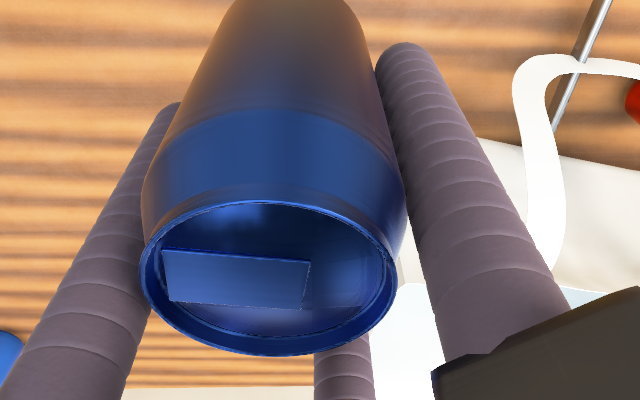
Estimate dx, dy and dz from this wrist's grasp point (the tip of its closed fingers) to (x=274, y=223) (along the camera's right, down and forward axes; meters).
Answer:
(-0.003, 0.023, -0.077)

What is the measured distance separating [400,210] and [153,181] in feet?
0.140

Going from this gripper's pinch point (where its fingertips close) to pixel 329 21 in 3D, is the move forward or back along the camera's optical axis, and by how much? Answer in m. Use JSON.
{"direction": "back", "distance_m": 0.035}

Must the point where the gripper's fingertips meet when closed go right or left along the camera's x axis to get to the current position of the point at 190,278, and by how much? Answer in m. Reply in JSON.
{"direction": "left", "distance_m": 0.018}

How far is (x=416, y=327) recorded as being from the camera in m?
0.506

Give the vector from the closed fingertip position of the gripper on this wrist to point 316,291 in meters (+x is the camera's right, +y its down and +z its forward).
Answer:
(0.004, 0.036, -0.065)

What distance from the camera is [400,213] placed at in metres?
0.073

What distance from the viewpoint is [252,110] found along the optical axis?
0.213 feet

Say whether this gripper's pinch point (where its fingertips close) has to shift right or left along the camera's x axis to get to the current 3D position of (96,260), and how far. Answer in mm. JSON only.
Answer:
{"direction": "left", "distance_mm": 37}

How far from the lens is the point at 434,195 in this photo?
6.6 centimetres

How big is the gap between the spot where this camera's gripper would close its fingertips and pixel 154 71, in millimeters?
320

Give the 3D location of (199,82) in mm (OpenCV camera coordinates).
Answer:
(-25, -24, 84)

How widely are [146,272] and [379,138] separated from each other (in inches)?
1.80

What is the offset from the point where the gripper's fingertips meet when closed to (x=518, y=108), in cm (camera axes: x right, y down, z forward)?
(14.9, -4.7, 16.0)

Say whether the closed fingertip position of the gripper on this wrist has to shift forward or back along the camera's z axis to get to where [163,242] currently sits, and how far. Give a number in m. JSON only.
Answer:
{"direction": "back", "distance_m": 0.074}

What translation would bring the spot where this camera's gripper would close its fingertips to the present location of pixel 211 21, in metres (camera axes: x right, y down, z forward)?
(-0.093, -0.140, 0.229)

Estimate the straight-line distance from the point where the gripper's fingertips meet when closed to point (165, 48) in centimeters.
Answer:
30.7

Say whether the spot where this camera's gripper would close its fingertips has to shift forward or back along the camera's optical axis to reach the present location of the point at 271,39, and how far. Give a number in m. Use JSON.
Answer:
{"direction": "back", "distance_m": 0.052}

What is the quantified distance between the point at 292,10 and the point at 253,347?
0.262 ft

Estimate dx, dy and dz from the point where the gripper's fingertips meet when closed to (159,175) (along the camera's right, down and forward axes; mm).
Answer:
(-22, 16, -72)
